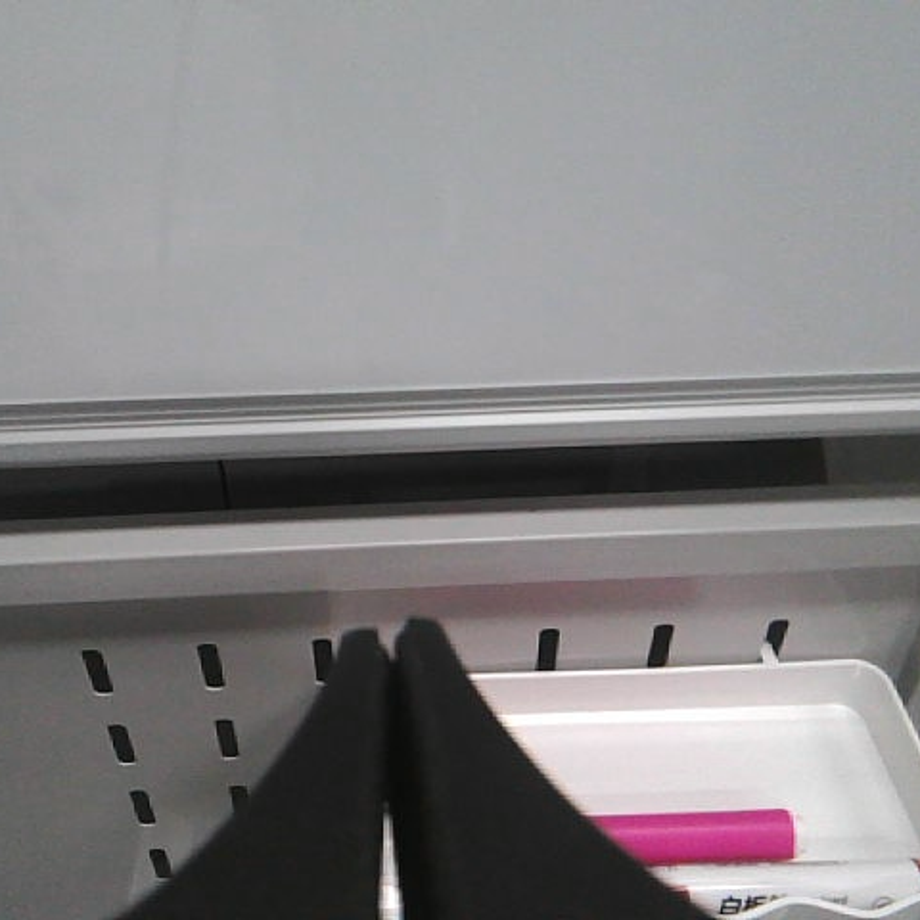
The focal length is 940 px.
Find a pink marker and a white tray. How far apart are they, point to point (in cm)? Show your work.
Pink marker: pixel (696, 836), depth ≈ 29.8 cm
White tray: pixel (897, 740), depth ≈ 33.0 cm
Offset across the image ≈ 8.3 cm
Depth offset = 33.0 - 29.8 = 3.2 cm
Distance = √(offset across the image² + depth offset²) = √(8.3² + 3.2²) = 8.9 cm
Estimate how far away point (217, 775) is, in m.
0.372
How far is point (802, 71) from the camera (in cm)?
24.4
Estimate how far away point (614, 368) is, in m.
0.290
